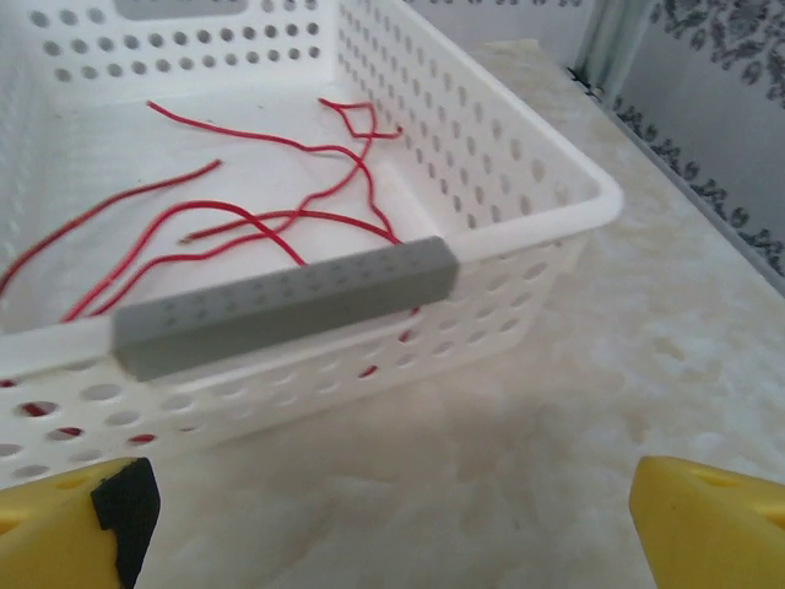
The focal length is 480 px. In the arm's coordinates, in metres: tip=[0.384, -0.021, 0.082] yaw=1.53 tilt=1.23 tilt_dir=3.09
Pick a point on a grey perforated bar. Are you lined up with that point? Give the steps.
Grey perforated bar: pixel (288, 304)
Spot straight below the gripper: (384, 583)
Gap right in the image ≈ -0.024 m
Gap up in the image ≈ 0.035 m
Image right, in the arm's axes = (cos(yaw), sin(yaw)) = (cos(1.53), sin(1.53)) = (0.041, 0.999)
Image up, in the arm's axes = (-sin(yaw), cos(yaw)) = (-0.999, 0.041)
Move = gap right × image right + gap up × image up = -0.024 × (0.041, 0.999) + 0.035 × (-0.999, 0.041) = (-0.036, -0.023) m
Goal = tip + move = (0.384, -0.021) + (-0.036, -0.023) = (0.348, -0.044) m
Distance to move = √((-0.036)² + (-0.023)²) = 0.043 m
Lined up (within 0.02 m)? 0.043 ≥ 0.02, so no
